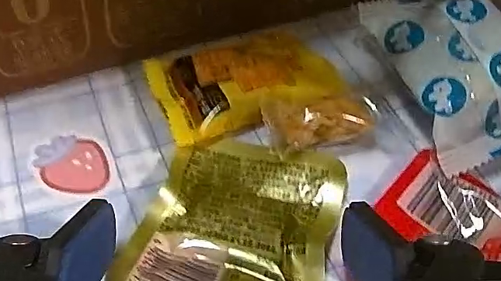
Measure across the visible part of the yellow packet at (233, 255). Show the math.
Actual size ~ 5.8 cm
Edges: (133, 235), (324, 273)
Apparent size = sqrt((324 - 133)**2 + (273 - 235)**2) = 195 px
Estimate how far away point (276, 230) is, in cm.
16.7
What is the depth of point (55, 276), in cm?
9.0
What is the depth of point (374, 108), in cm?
22.4
